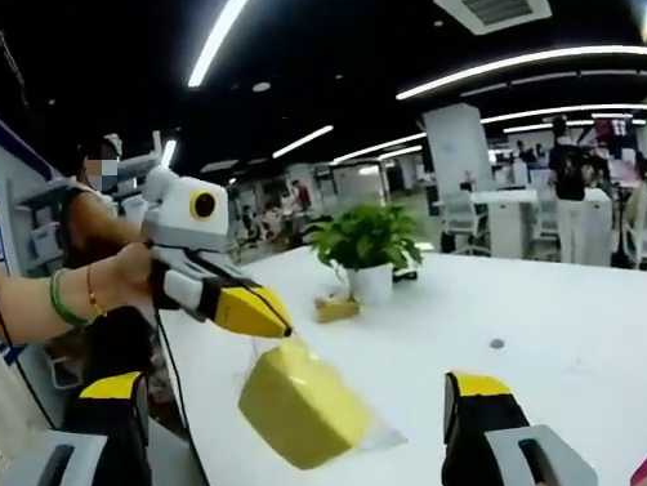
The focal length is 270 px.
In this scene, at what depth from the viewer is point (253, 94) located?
343.2 centimetres

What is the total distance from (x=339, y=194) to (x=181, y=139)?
11.262 ft

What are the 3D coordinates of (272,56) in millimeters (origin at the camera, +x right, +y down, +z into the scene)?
(-532, -2225, 2638)

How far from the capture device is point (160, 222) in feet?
0.672

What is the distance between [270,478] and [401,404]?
25.9cm

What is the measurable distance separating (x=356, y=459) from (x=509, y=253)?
317.5 centimetres

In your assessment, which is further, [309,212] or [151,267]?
[309,212]

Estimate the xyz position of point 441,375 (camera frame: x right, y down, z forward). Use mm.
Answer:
(240, 256, 458)

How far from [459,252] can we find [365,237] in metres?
3.134

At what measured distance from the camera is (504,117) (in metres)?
4.726

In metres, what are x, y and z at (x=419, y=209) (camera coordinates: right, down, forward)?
(2.065, -0.729, 5.584)

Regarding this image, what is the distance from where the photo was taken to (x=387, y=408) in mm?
412

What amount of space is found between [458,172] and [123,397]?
598.1 cm

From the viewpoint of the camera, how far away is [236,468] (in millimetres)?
307

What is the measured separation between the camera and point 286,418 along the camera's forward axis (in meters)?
0.145

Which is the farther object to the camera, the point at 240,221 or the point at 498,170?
the point at 240,221

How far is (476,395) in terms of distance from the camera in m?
0.074

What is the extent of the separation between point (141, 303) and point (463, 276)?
0.986 meters

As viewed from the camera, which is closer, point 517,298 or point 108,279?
point 108,279

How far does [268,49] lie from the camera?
2.495m

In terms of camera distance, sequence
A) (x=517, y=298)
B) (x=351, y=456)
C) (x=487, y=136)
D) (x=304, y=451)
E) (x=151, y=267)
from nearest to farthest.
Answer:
(x=304, y=451), (x=151, y=267), (x=351, y=456), (x=517, y=298), (x=487, y=136)

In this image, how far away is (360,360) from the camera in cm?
58.0

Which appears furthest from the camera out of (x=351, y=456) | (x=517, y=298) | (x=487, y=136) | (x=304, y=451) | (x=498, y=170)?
(x=487, y=136)
